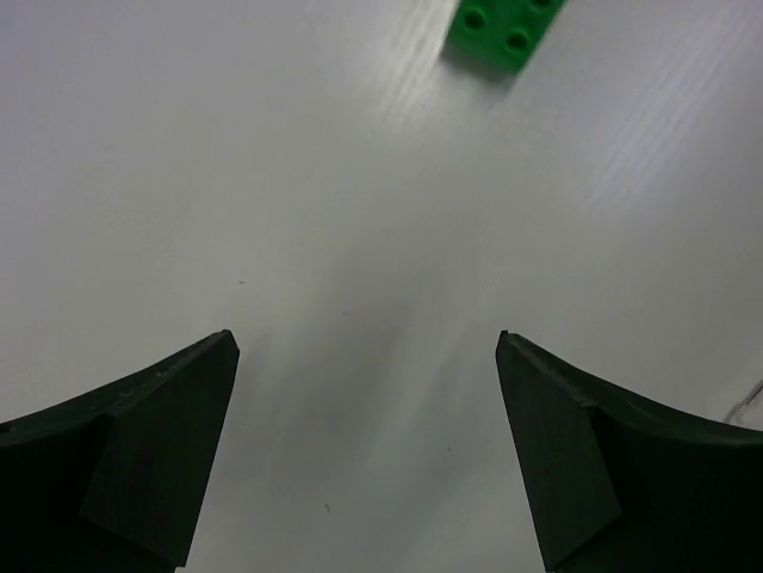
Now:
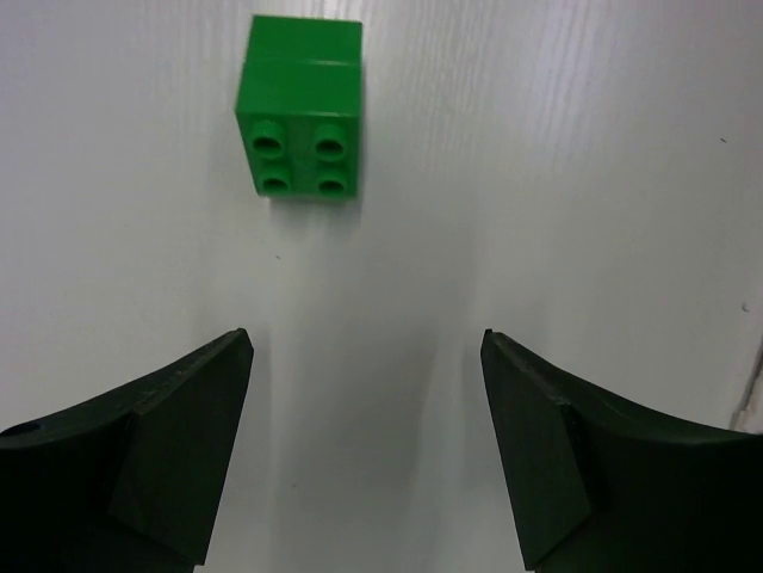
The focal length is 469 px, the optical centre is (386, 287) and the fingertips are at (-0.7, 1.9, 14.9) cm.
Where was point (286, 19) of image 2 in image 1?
out of view
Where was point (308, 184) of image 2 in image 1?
[496, 34]
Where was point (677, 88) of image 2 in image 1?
out of view
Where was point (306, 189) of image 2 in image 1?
[493, 36]
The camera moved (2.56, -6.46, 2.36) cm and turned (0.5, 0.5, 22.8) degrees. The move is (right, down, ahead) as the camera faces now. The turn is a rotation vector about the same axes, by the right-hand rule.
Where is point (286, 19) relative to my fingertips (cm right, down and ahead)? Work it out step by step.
Same point in image 1: out of view, so can't triangulate
Depth ≈ 13.2 cm
Right of the camera = (x - centre x) * depth / focal length = (286 - 386) * 13.2 / 469 = -2.8 cm
Down from the camera = (y - centre y) * depth / focal length = (19 - 287) * 13.2 / 469 = -7.5 cm
From the fingertips = (right, down, depth) - fingertips = (-2.8, -7.5, 13.2) - (-0.7, 1.9, 14.9) = (-2.1, -9.4, -1.7) cm
Between the fingers? no
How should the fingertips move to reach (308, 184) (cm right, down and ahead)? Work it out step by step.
Same point in image 1: (496, 34)
Lens distortion: small
Corrected for the turn = (496, 34) rotated by (-0.5, -0.5, -22.8) degrees = (386, 18)
Disparity in y = 18 - 184 = -166 px
Pixels from centre = 18 - 287 = -269 px
Depth = (focal length * move down - pixels from centre * move ahead) / disparity = (469 * (-6.46) - (-269) * 2.36) / (-166) = (-3029.74 - (-634.84)) / (-166) = -2394.9 / (-166) = 14.4 cm
Right of the camera = (x - centre x) * depth / focal length = (308 - 386) * 14.4 / 469 = -2.4 cm
Down from the camera = (y - centre y) * depth / focal length = (184 - 287) * 14.4 / 469 = -3.2 cm
From the fingertips = (right, down, depth) - fingertips = (-2.4, -3.2, 14.4) - (-0.7, 1.9, 14.9) = (-1.7, -5.1, -0.5) cm
Between the fingers? no
